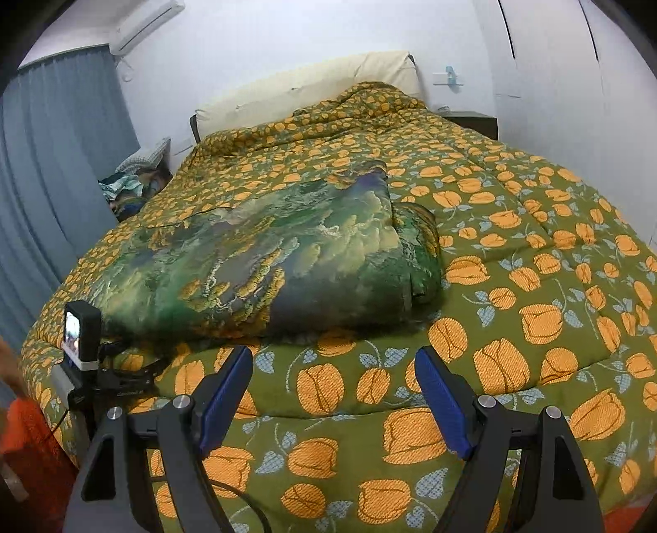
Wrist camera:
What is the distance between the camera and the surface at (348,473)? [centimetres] It's about 12.7 centimetres away.
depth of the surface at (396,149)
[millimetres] Its depth is about 692 millimetres.
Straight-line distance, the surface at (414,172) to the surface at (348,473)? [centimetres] approx 52.6 centimetres
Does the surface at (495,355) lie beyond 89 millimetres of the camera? Yes.
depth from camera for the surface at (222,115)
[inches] 63.0 inches or so.
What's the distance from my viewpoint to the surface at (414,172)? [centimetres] Maybe 49.4 centimetres.
